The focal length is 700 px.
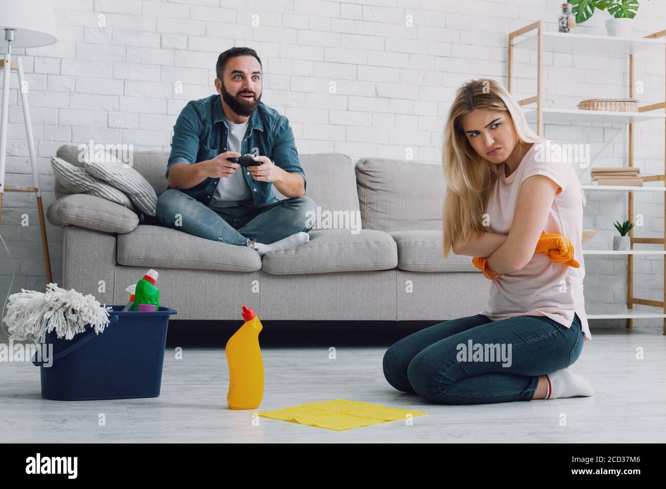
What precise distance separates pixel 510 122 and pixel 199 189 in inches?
56.2

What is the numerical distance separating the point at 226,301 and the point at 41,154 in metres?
1.37

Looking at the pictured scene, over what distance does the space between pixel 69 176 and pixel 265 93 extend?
1244 millimetres

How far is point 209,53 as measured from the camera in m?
3.52

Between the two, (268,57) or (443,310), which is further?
(268,57)

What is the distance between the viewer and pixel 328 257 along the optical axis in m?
2.71

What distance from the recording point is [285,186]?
2773 millimetres

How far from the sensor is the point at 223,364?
7.82 ft

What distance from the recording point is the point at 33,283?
331cm

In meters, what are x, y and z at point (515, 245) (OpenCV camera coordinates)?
(0.45, 0.00, 1.74)

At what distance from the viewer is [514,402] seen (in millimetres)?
1804

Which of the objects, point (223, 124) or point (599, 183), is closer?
point (223, 124)

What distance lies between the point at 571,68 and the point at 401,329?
1850 mm

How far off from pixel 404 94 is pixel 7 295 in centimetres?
226

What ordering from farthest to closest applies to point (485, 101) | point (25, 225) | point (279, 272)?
point (25, 225) > point (279, 272) > point (485, 101)

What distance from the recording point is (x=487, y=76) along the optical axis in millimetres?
3947

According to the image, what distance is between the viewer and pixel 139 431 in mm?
1444

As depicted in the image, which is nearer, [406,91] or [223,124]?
[223,124]

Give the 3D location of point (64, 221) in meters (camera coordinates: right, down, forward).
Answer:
(-0.98, -0.09, 2.55)

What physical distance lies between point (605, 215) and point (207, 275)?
97.6 inches

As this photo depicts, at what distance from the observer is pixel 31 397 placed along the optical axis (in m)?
1.77

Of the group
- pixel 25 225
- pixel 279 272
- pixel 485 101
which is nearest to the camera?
pixel 485 101

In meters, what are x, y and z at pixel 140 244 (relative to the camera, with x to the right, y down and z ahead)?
(-0.71, 0.00, 2.58)
